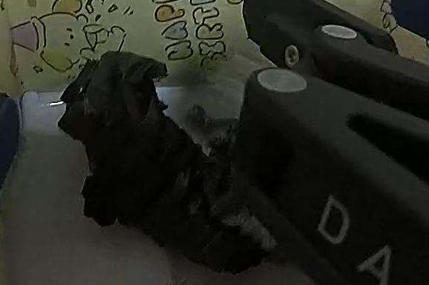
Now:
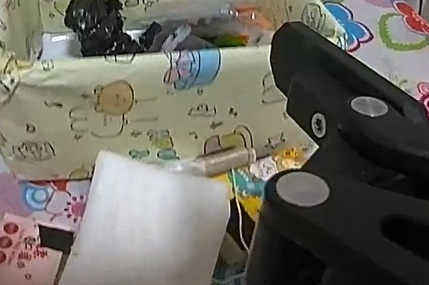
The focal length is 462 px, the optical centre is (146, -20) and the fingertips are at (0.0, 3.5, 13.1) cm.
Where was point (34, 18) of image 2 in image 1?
[4, 77]
